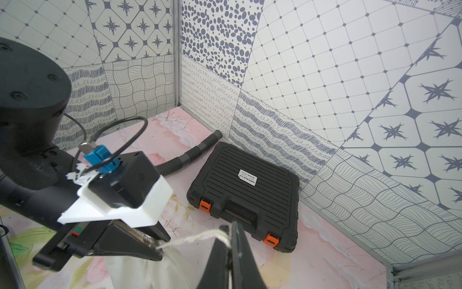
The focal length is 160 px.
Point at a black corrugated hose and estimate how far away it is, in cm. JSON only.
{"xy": [167, 167], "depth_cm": 60.4}
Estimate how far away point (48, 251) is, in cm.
12.2
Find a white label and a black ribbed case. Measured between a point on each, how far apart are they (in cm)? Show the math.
White label: at (244, 176), depth ≈ 60.4 cm
Black ribbed case: at (262, 205), depth ≈ 53.8 cm
Difference in the image plane ≈ 9.4 cm
Depth difference = 60.4 − 53.8 = 6.6 cm
Distance = √(difference in the image plane² + depth difference²) = √(9.4² + 6.6²) = 11.5 cm
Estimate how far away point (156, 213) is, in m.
0.12
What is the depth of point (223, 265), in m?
0.07
